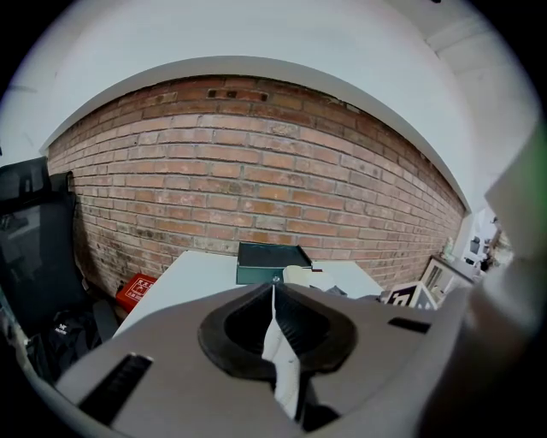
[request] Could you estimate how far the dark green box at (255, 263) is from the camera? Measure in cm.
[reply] 38.9 cm
